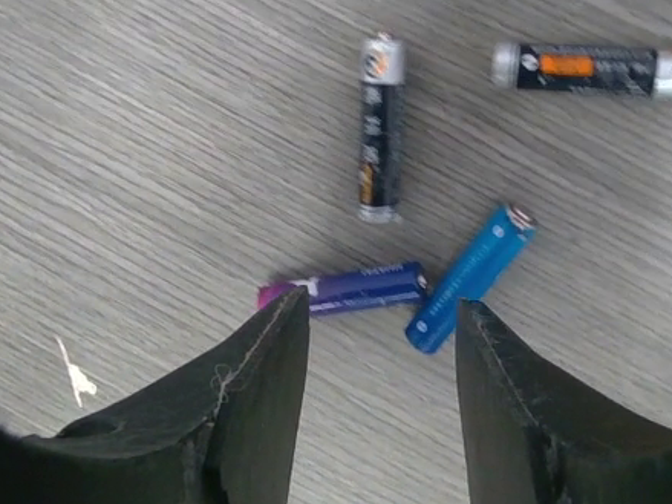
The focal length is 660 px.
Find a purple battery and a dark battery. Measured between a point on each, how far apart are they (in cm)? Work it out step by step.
Purple battery: at (381, 285), depth ≈ 16.3 cm
Dark battery: at (381, 51), depth ≈ 14.4 cm
Offset across the image ≈ 5.2 cm
Depth offset = 16.3 − 14.4 = 1.9 cm
Straight-line distance = √(offset across the image² + depth offset²) = √(5.2² + 1.9²) = 5.5 cm
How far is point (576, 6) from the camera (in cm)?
14.1
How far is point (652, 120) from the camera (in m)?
0.14
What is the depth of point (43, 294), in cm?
19.5
